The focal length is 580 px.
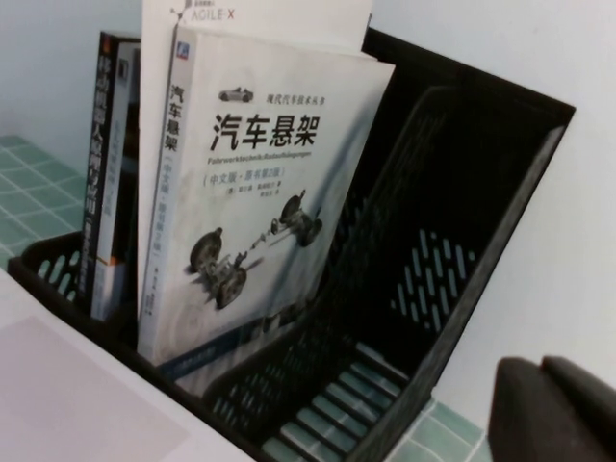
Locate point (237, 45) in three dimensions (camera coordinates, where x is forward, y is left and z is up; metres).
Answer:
(0.308, 0.034, 0.102)

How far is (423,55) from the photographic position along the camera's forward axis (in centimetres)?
45.6

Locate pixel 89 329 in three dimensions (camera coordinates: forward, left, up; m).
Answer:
(0.349, 0.126, -0.055)

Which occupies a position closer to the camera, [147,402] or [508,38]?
[147,402]

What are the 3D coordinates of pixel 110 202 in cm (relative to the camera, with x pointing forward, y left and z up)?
(36.8, 12.0, 2.3)

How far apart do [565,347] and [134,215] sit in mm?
350

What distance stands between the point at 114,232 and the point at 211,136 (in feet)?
0.326

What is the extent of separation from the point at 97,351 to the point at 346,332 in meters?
0.248

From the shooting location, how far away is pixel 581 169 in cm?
42.8

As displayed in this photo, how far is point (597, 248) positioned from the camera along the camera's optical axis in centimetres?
43.8

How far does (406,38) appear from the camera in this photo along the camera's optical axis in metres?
0.468

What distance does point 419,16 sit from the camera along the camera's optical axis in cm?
45.9

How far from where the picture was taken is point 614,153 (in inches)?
16.32

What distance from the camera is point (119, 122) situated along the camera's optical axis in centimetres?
34.7

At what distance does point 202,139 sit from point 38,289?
14.8 centimetres

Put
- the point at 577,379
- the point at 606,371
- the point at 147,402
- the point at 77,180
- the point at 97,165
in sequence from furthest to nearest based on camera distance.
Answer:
the point at 77,180
the point at 606,371
the point at 97,165
the point at 147,402
the point at 577,379

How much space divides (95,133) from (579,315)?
14.94 inches

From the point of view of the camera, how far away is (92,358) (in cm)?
31.3

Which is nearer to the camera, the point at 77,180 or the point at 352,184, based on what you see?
the point at 352,184

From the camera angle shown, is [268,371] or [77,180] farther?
[77,180]

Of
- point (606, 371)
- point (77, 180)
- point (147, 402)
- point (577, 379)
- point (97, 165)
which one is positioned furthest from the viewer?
point (77, 180)

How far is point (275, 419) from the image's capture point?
44.2 cm

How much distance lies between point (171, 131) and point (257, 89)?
59 millimetres
